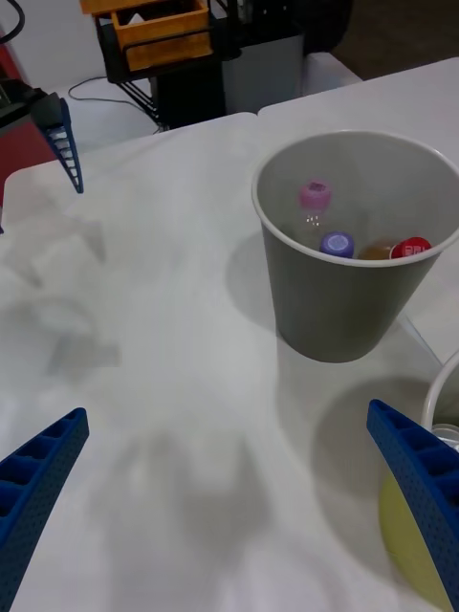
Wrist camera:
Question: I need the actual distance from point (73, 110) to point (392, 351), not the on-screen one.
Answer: Around 110.3 inches

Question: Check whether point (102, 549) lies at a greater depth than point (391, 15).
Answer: No

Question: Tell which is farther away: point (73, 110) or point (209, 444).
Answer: Point (73, 110)

